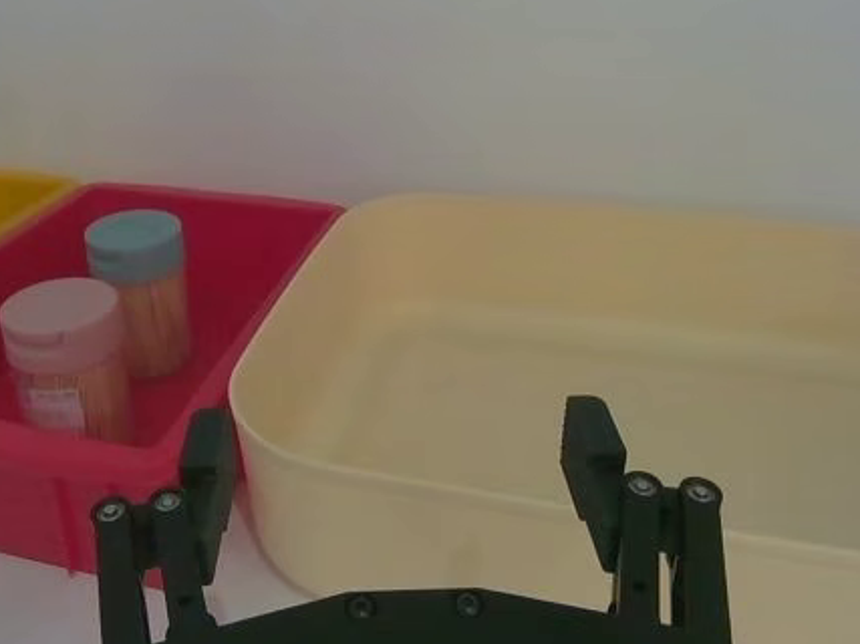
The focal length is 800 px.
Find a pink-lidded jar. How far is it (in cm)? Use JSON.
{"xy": [63, 327], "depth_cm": 32.8}
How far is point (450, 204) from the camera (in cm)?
46.9
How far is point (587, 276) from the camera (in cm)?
46.7
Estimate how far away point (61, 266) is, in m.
0.48
